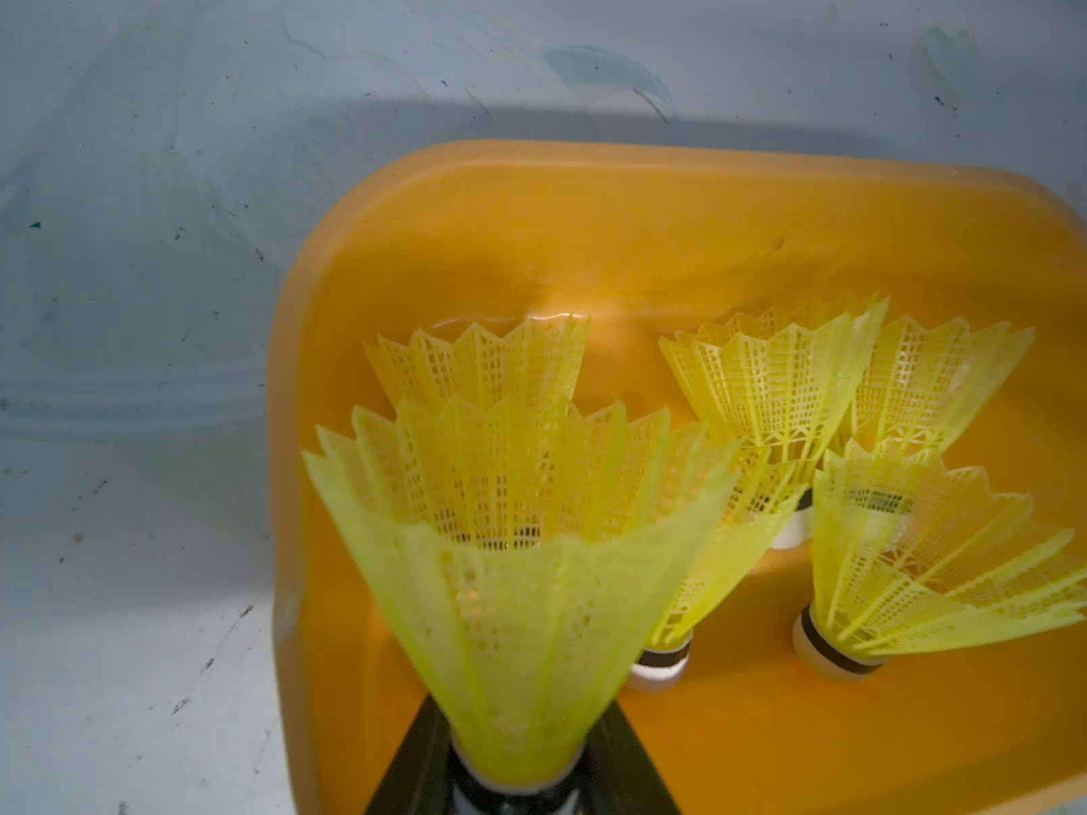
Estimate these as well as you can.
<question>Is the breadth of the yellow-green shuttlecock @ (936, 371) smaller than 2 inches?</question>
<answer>Yes</answer>
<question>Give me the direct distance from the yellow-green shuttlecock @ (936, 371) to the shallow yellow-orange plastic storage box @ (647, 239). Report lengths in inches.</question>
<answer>About 4.0 inches.</answer>
